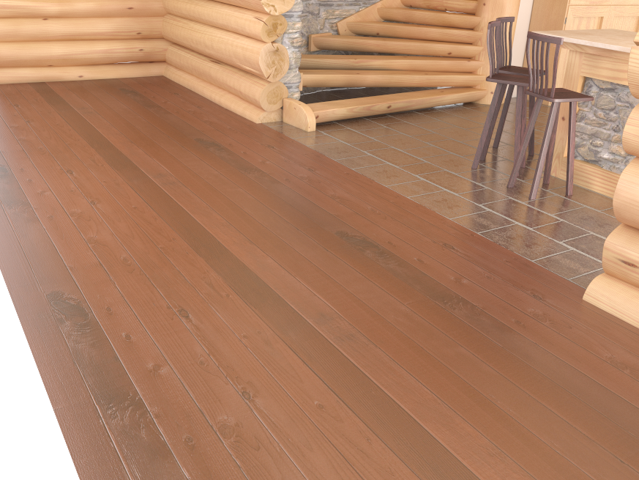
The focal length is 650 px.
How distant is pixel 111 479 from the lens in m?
2.46

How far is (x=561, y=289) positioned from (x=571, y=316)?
0.32 metres

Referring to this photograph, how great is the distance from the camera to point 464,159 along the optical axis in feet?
21.1

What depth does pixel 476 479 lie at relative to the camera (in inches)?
99.1

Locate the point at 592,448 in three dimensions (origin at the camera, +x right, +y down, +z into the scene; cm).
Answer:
(115, 87, 270)

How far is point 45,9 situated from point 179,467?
25.5 feet

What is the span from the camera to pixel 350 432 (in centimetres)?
274

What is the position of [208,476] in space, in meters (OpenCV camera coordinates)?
(-0.42, 0.90, 2.49)

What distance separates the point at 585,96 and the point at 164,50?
6392mm

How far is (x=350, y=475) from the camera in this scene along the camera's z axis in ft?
8.26

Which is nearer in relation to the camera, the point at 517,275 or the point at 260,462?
the point at 260,462

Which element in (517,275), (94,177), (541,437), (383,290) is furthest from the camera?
(94,177)

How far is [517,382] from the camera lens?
310 centimetres

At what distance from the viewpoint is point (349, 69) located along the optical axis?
840cm

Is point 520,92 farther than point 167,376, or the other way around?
point 520,92

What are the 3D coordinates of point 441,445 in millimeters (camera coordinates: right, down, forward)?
(504, 853, 2682)

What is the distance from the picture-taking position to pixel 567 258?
14.5 ft

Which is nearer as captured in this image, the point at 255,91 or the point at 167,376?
the point at 167,376

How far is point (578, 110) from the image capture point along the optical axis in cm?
580

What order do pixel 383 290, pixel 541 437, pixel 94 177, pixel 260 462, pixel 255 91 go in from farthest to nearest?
pixel 255 91, pixel 94 177, pixel 383 290, pixel 541 437, pixel 260 462

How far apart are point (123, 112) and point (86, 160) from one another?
1.82 m

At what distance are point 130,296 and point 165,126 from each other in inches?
148

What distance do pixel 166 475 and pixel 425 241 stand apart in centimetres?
263
